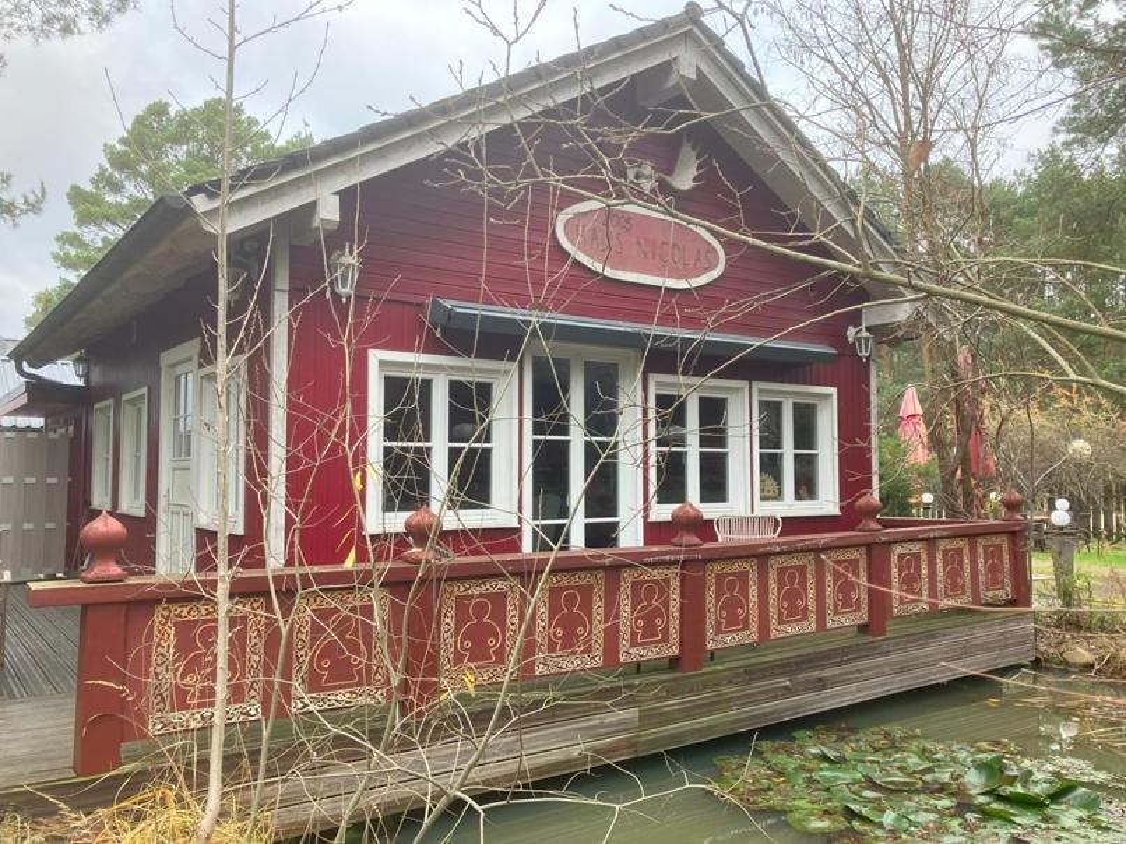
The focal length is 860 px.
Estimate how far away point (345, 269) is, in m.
5.988
